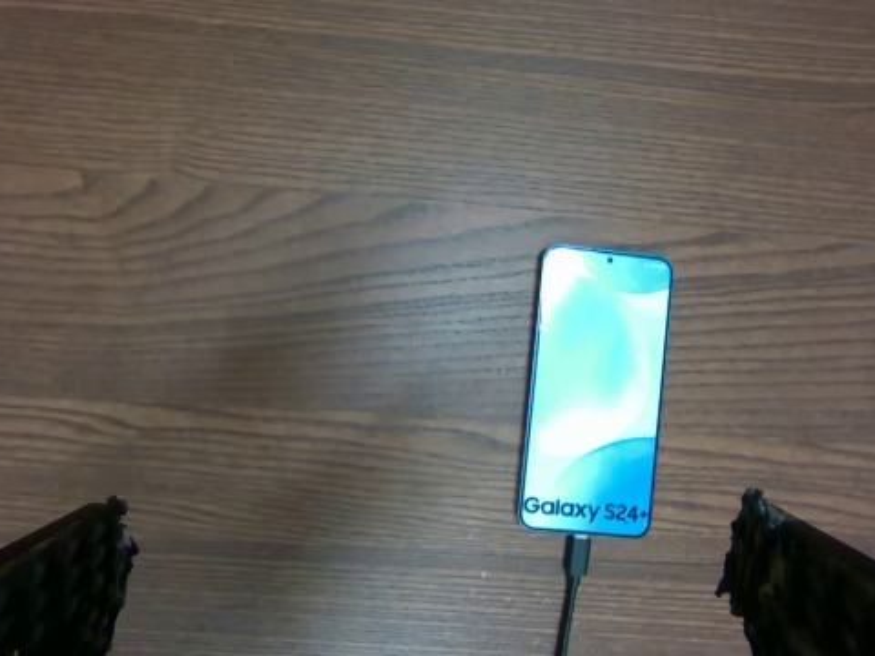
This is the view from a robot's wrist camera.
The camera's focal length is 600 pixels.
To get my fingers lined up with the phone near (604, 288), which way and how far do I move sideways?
right: 10.8 cm
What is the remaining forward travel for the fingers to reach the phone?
roughly 23.5 cm
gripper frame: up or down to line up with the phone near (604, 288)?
down
